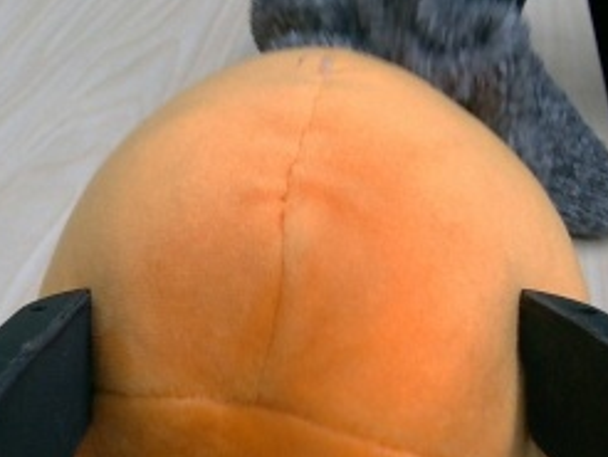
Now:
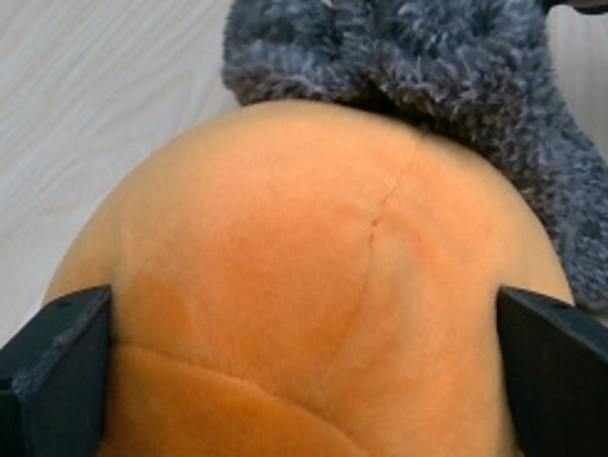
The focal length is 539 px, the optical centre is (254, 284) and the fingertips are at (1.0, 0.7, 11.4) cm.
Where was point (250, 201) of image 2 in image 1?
[271, 111]
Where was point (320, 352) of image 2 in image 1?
[328, 243]
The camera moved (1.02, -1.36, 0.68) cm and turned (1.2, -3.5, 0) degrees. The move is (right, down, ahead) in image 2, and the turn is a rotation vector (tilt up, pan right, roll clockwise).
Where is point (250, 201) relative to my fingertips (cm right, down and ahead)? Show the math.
In image 1: (271, 111)
Lens distortion: small
With the camera's turn undone = (271, 111) rotated by (-1.2, 3.5, 0) degrees = (304, 123)
Shift in y = 123 − 201 = -78 px
Pixels from centre = 123 − 284 = -161 px
Depth = (focal length × move down − pixels from centre × move ahead) ÷ shift = (539 × (-1.36) − (-161) × 0.68) ÷ (-78) = (-733.04 − (-109.48)) ÷ (-78) = -623.56 ÷ (-78) = 8.0 cm
Right of the camera = (x − centre x) × depth ÷ focal length = (250 − 254) × 8.0 ÷ 539 = -0.1 cm
Down from the camera = (y − centre y) × depth ÷ focal length = (201 − 284) × 8.0 ÷ 539 = -1.2 cm
From the fingertips = (right, down, depth) − fingertips = (-0.1, -1.2, 8.0) − (1.0, 0.7, 11.4) = (-1.1, -1.9, -3.4) cm
Between the fingers? no
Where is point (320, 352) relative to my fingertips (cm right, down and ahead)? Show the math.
In image 1: (328, 243)
Lens distortion: small
With the camera's turn undone = (328, 243) rotated by (-1.2, 3.5, 0) degrees = (362, 254)
Shift in y = 254 − 352 = -98 px
Pixels from centre = 254 − 284 = -30 px
Depth = (focal length × move down − pixels from centre × move ahead) ÷ shift = (539 × (-1.36) − (-30) × 0.68) ÷ (-98) = (-733.04 − (-20.4)) ÷ (-98) = -712.64 ÷ (-98) = 7.3 cm
Right of the camera = (x − centre x) × depth ÷ focal length = (320 − 254) × 7.3 ÷ 539 = 0.9 cm
Down from the camera = (y − centre y) × depth ÷ focal length = (352 − 284) × 7.3 ÷ 539 = 0.9 cm
From the fingertips = (right, down, depth) − fingertips = (0.9, 0.9, 7.3) − (1.0, 0.7, 11.4) = (-0.1, 0.2, -4.1) cm
Between the fingers? maybe
